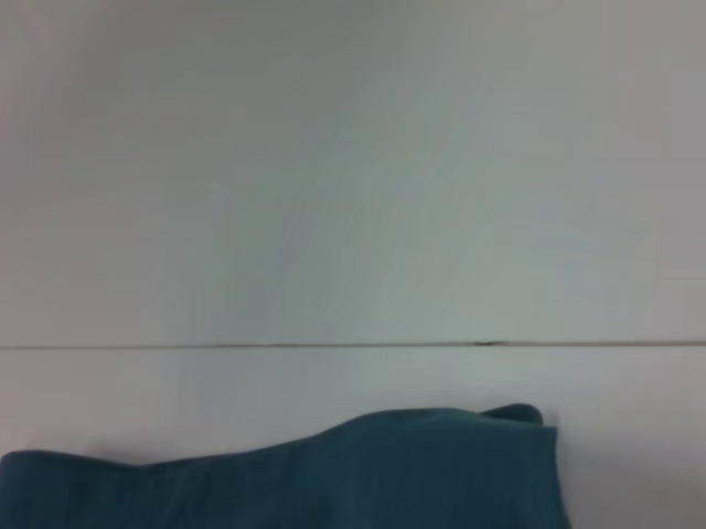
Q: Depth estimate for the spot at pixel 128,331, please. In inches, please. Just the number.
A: 15.6
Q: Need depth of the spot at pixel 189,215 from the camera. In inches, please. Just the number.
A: 18.0
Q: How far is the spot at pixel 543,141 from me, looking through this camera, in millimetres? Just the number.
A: 410
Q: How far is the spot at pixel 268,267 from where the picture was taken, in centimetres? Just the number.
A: 40.1
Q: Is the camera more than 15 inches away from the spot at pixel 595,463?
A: No.
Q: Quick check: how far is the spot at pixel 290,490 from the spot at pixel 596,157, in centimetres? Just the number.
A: 25.1
